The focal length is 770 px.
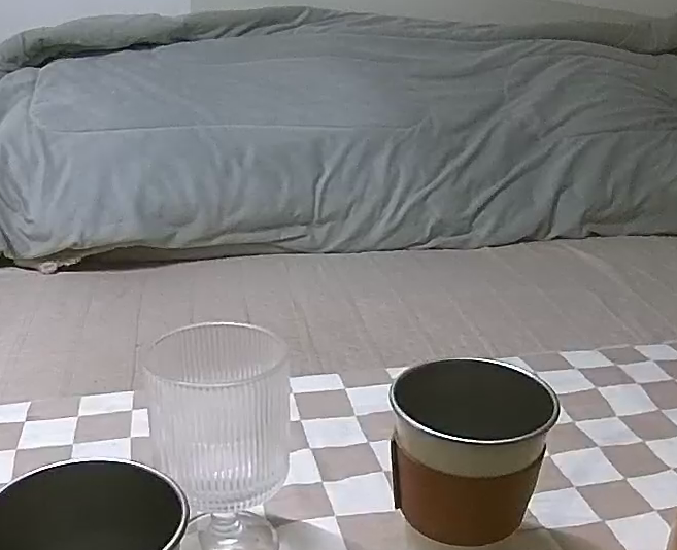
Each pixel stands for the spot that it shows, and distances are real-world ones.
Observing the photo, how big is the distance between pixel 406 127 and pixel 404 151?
0.051m

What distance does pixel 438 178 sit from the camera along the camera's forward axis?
3.951 ft

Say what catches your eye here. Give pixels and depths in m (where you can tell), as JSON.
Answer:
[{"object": "grey duvet", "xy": [375, 155], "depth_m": 1.184}, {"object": "bed", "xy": [478, 299], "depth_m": 0.988}, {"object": "sleeved cup", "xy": [468, 474], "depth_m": 0.346}, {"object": "ribbed stemmed glass", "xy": [217, 443]}]

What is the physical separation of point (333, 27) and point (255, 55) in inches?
7.53

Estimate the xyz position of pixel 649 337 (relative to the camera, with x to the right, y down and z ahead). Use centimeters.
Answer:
(38.1, 6.5, 88.9)

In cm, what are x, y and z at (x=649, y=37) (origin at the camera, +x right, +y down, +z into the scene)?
(69.1, -54.5, 156.7)

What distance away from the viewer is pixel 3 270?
40.91 inches

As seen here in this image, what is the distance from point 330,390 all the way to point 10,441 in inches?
9.44

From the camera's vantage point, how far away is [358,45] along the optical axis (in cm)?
135.5

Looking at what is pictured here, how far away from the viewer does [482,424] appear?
0.399 m

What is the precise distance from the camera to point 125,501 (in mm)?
305

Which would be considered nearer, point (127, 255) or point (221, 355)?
point (221, 355)

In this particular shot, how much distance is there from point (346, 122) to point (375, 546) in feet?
2.883

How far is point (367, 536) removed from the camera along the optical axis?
420mm

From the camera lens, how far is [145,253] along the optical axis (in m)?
1.091

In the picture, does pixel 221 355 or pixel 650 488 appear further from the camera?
pixel 650 488

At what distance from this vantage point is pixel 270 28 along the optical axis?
137.5cm
